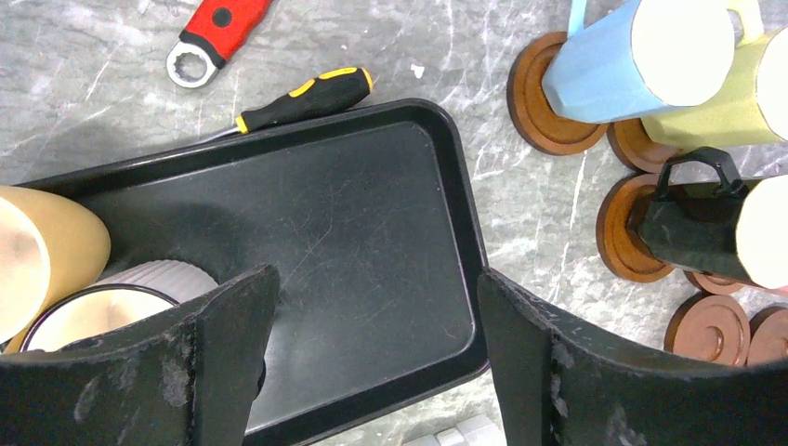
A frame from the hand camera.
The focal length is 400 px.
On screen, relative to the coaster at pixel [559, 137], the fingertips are lower.
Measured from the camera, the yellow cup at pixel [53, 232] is 20 cm away.
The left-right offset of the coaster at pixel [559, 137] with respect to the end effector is 16 cm to the right.
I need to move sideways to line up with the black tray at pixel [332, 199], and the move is 4 cm to the left.
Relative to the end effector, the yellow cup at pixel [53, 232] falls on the left.
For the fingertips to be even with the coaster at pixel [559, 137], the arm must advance 21 cm.
